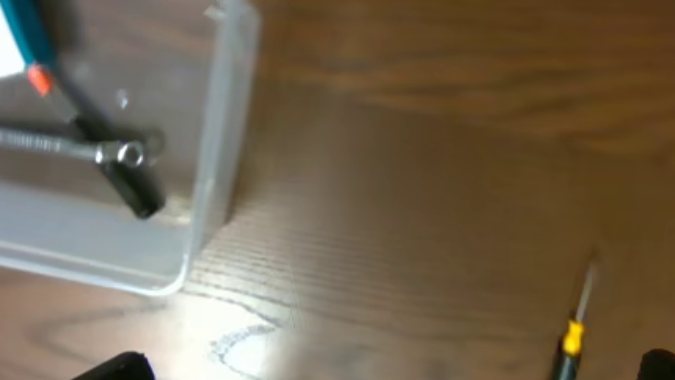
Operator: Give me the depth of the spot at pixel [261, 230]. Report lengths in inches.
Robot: The image puts the spot at pixel [261, 230] at a depth of 15.0 inches.
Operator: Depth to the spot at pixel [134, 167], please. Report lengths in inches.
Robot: The distance between the camera and the spot at pixel [134, 167] comes out to 15.0 inches.
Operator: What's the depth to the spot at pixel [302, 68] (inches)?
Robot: The range from the camera to the spot at pixel [302, 68] is 14.1 inches.
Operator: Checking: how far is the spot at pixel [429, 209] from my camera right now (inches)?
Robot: In camera coordinates, the spot at pixel [429, 209] has a depth of 14.3 inches.
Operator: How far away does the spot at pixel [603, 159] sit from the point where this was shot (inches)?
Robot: In this image, the depth of the spot at pixel [603, 159] is roughly 13.6 inches.
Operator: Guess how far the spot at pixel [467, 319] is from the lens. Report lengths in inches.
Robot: The distance between the lens and the spot at pixel [467, 319] is 14.7 inches.
